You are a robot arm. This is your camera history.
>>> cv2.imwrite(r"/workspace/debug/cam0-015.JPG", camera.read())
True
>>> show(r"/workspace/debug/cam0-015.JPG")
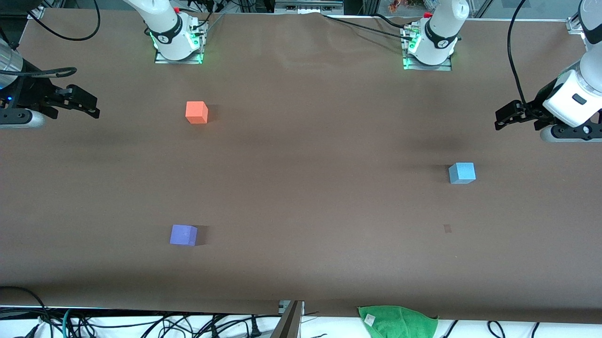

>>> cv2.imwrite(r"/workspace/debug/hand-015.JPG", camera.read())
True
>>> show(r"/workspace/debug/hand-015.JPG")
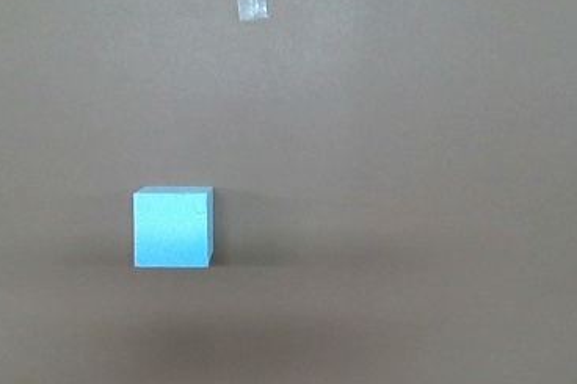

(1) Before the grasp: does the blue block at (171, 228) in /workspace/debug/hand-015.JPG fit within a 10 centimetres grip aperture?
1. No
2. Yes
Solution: 2
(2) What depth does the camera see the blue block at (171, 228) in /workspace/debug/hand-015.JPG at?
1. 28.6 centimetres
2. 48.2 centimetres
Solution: 2
